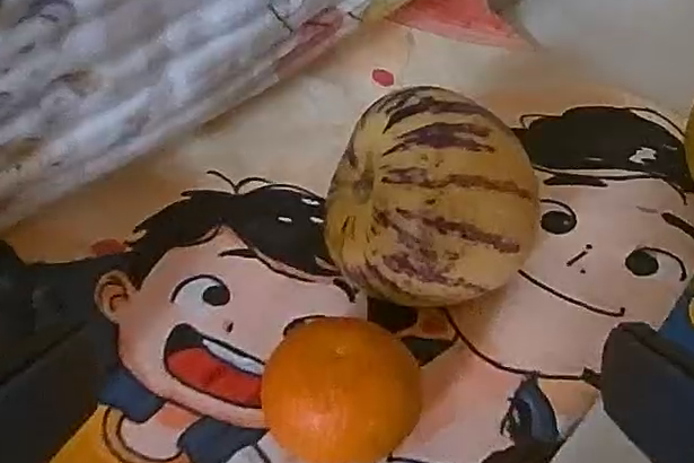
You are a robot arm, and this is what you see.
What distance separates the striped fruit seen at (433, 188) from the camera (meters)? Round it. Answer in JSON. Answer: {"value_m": 0.18}
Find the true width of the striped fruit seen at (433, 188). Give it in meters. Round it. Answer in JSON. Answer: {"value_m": 0.05}
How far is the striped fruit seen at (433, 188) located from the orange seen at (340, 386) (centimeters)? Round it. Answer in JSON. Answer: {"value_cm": 5}
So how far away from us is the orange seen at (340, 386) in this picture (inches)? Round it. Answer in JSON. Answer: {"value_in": 6}
